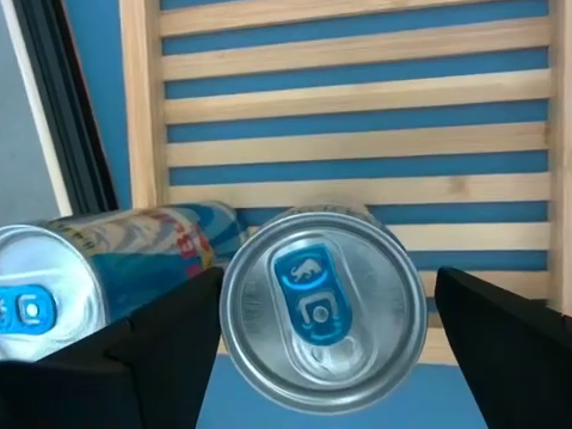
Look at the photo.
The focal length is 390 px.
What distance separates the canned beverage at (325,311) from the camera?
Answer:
98 mm
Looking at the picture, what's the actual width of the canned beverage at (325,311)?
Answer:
51 mm
